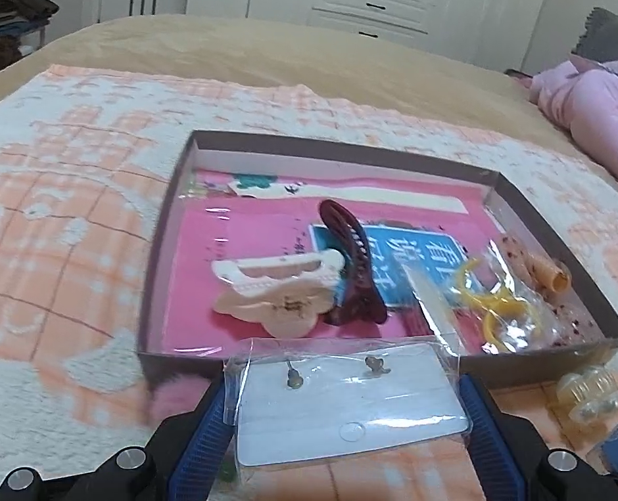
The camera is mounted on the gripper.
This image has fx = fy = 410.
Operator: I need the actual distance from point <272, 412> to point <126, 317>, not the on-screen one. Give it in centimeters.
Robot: 14 centimeters
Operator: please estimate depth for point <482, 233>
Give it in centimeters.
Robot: 35 centimeters
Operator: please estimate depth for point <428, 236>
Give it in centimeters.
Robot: 32 centimeters
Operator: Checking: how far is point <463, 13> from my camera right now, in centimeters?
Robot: 230 centimeters
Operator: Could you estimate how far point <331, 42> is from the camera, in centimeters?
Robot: 116 centimeters
